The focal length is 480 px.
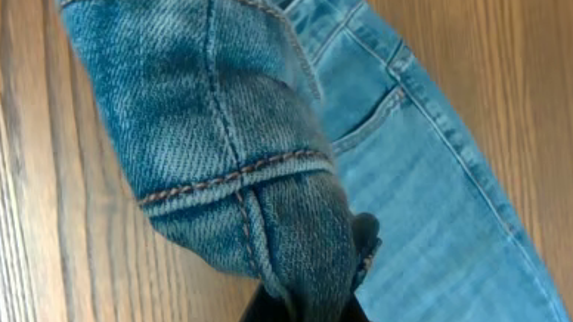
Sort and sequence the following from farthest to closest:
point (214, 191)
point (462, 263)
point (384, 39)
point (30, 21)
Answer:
point (462, 263), point (384, 39), point (30, 21), point (214, 191)

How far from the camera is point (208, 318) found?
0.35m

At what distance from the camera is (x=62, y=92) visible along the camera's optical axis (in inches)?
12.61

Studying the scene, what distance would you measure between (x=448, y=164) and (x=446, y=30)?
103 mm

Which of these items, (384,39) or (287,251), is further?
(384,39)

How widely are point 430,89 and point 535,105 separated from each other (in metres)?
0.09

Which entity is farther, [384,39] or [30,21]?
[384,39]

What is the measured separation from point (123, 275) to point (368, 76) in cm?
22.2

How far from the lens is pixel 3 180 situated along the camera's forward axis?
32.0cm

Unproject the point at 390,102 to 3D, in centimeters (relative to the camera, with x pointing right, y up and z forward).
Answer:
(7.8, 4.4, 35.3)

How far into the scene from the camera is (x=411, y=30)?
35.2 cm

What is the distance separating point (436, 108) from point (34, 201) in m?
0.29

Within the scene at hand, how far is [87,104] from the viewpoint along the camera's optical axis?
32.3cm

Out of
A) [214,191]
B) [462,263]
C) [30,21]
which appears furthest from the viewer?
[462,263]

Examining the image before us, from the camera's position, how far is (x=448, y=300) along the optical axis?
0.38 meters

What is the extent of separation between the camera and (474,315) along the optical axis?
0.38m

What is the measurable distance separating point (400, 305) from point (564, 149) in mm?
185

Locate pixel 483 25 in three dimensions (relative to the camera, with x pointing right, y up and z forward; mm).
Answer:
(154, 105, 361)

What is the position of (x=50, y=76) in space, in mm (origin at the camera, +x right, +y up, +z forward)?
(-154, 56, 318)

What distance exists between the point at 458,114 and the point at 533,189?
9.2 centimetres

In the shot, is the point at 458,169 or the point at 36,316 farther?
the point at 458,169

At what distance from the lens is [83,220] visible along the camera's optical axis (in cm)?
33.0

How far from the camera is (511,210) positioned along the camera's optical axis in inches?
14.86
